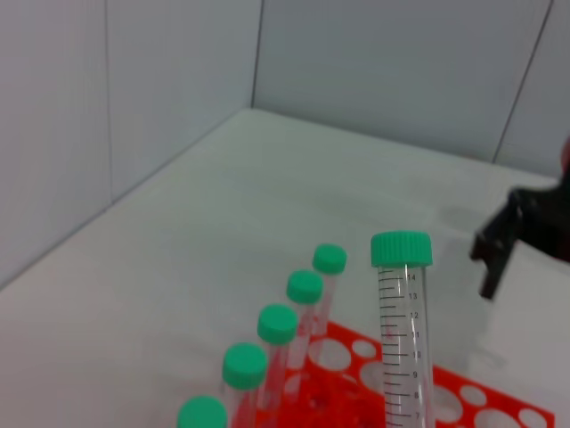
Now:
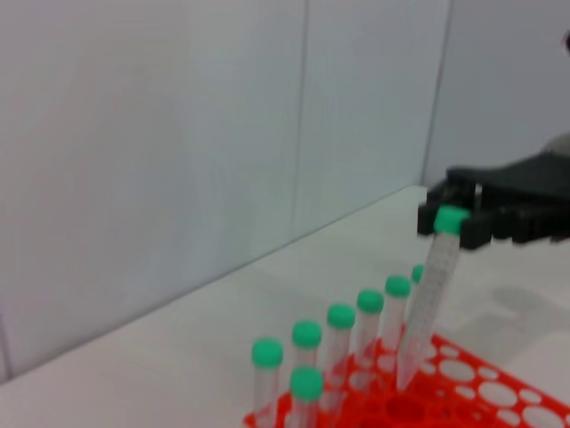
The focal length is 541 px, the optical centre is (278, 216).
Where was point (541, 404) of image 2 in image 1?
[491, 404]
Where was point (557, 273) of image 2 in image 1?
[416, 199]
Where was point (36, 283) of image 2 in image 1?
out of view
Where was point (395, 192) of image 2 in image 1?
[226, 117]
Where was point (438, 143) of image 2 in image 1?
[267, 54]
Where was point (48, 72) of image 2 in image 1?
out of view
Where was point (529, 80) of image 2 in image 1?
out of view
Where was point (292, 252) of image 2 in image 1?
[116, 220]
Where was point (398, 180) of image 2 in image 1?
[228, 103]
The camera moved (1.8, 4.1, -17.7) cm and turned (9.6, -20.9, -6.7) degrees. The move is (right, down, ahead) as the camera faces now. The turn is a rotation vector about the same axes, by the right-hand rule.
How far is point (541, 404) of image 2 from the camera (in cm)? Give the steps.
Same point in image 1: (491, 404)
Lens distortion: small
Corrected for the turn = (491, 404) rotated by (-9.6, 20.9, 6.7) degrees = (768, 630)
Disparity in x = 768 - 541 = 227 px
Pixels from centre = 768 - 278 = 490 px
Depth = (focal length × move right - pixels from centre × move ahead) / disparity = (541 × 1.8 - 490 × (-17.7)) / 227 = (973.8 - (-8673)) / 227 = 9646.8 / 227 = 42.5 cm
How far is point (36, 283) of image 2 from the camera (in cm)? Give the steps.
Same point in image 1: out of view, so can't triangulate
Depth ≈ 48.7 cm
